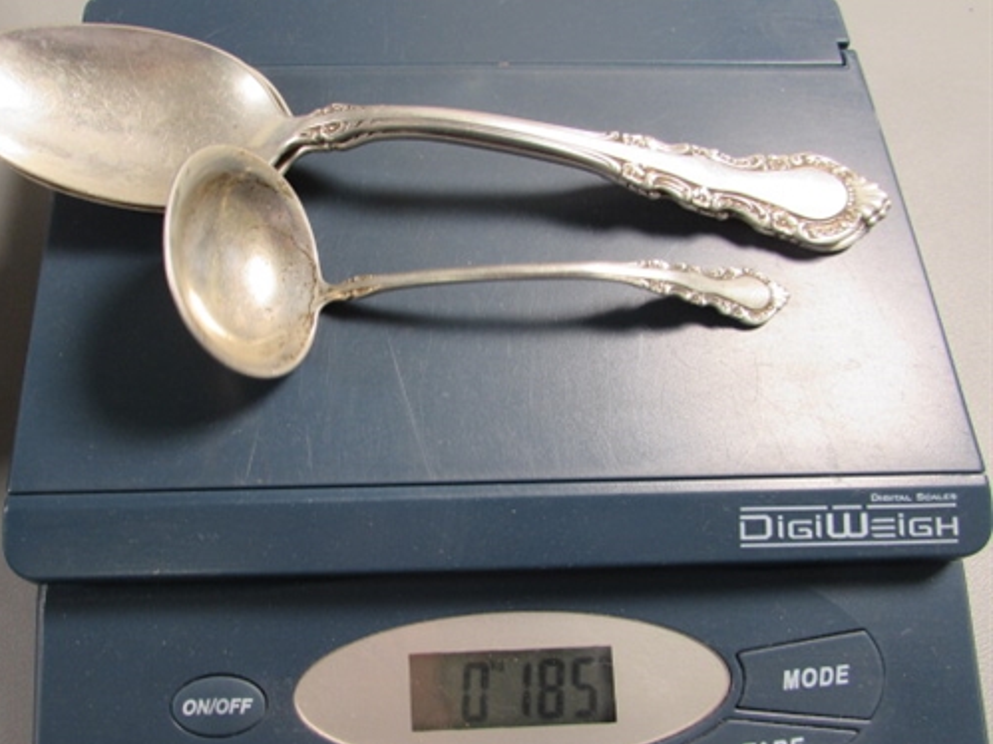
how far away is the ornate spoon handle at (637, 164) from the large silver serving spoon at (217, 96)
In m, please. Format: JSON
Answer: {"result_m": 0.095}
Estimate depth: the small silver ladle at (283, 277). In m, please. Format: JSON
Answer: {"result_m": 0.370}
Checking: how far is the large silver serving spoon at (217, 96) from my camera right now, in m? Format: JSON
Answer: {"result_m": 0.390}
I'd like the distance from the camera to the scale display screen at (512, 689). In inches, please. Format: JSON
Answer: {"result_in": 14.2}
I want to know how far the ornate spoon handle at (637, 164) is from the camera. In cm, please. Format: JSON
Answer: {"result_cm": 37.4}
